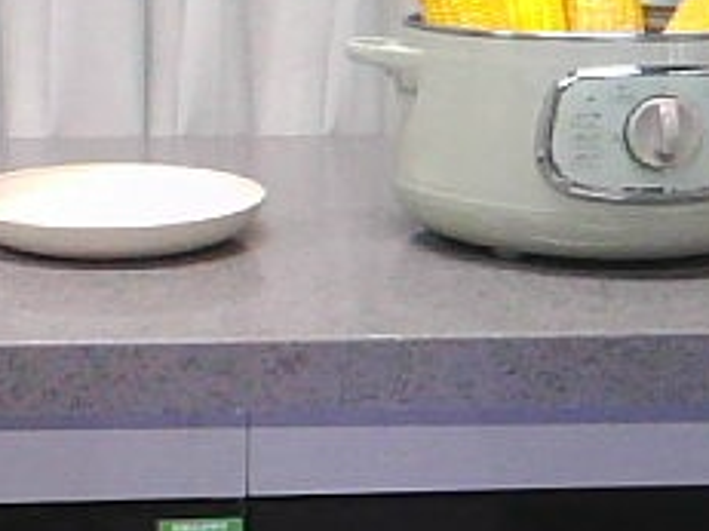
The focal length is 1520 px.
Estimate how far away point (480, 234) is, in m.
0.874
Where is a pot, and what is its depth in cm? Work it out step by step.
Position in the image: (652, 142)
Edge pixels: (599, 36), (605, 257)
Apparent size = √((605 - 599)² + (257 - 36)²) = 221 px
Real size ≈ 12.1 cm
Distance = focal length · real size / apparent size = 1520 · 12.1 / 221 = 83.2 cm
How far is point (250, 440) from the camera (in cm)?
76.5
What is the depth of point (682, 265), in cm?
87.0
